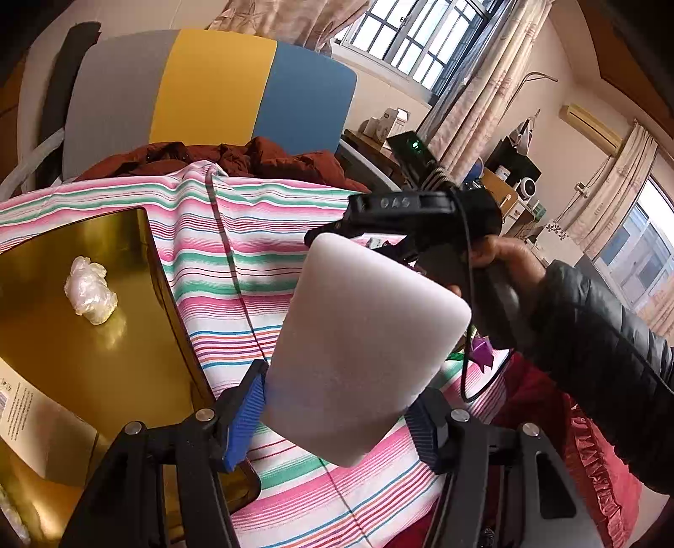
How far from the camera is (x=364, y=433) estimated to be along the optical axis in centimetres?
9.7

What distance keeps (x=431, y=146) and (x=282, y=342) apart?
1717mm

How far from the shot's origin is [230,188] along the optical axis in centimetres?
36.8

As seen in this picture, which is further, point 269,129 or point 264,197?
point 269,129

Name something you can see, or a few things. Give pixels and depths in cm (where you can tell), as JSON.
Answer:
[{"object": "white foam block", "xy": [367, 342], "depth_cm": 8.6}, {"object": "gold tray", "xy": [84, 358]}, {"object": "dark padded sleeve", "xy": [603, 358]}, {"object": "rust-brown jacket", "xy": [236, 158], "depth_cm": 66.7}, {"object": "striped cloth", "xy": [236, 236], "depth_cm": 31.2}]

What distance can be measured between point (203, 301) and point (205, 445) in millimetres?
190

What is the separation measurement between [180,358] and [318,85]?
3.400 feet

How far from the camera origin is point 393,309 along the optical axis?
0.081 m

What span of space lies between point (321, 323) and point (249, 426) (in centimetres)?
4.8

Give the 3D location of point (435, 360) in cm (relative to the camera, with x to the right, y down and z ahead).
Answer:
(3.5, 2.2, 8.1)

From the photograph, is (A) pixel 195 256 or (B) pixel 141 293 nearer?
(B) pixel 141 293

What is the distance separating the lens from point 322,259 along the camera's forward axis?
0.084 meters

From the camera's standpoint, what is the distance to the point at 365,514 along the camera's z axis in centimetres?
15.3

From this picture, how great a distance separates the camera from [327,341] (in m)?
0.090

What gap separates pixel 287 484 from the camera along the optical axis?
0.155 metres

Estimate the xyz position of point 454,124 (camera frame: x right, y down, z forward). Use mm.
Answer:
(766, -1058, 1219)

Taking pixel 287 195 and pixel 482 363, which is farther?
pixel 287 195

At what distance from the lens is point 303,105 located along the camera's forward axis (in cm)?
78.8
